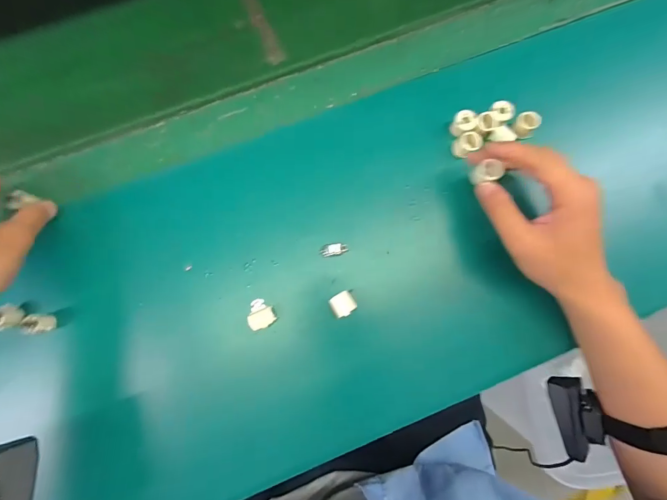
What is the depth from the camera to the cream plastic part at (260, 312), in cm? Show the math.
Edges: (259, 298), (259, 330)
Physical span across the line of sight ≈ 2.9 cm
Span in pixels = 330 − 298 = 32 px
Focal length ≈ 380 px
Distance = focal length × physical span ÷ span in pixels = 380 × 2.9 ÷ 32 = 34.4 cm
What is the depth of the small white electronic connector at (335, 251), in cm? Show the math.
Edges: (319, 251), (348, 248)
Physical span across the line of sight ≈ 2.7 cm
Span in pixels = √((348 − 319)² + (251 − 248)²) = 29 px
Distance = focal length × physical span ÷ span in pixels = 380 × 2.7 ÷ 29 = 35.4 cm
